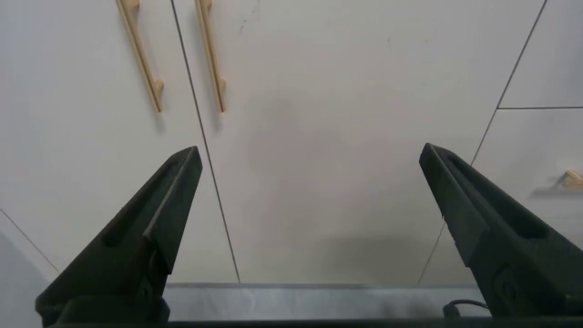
> Looking at this photo, what's the depth of the cupboard doors seen at column 301, row 136?
~42.1 cm.
> From the camera, how far is the spot at pixel column 182, row 46?
~34.5 cm.
> What is the distance between the camera and the spot at pixel column 42, row 97?
~38.8 cm.
